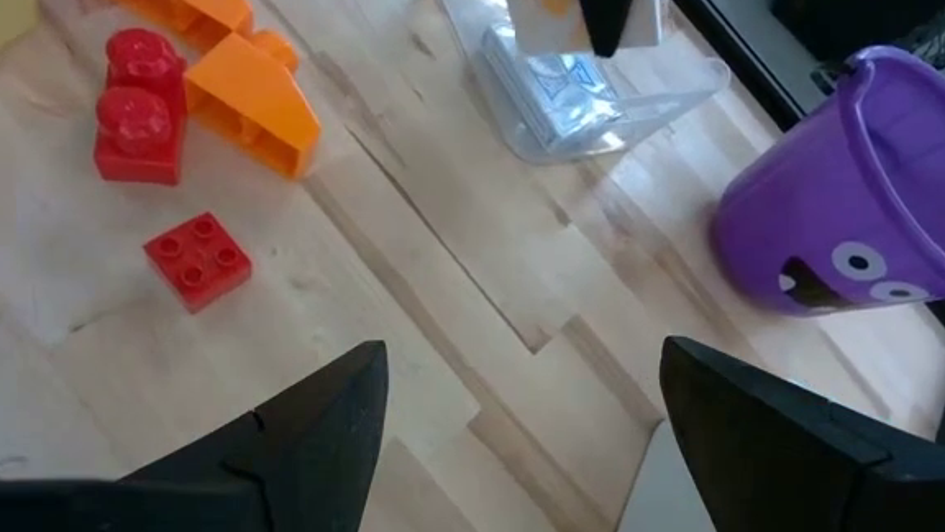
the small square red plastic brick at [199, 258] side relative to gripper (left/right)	left
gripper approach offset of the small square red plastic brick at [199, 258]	12.3 cm
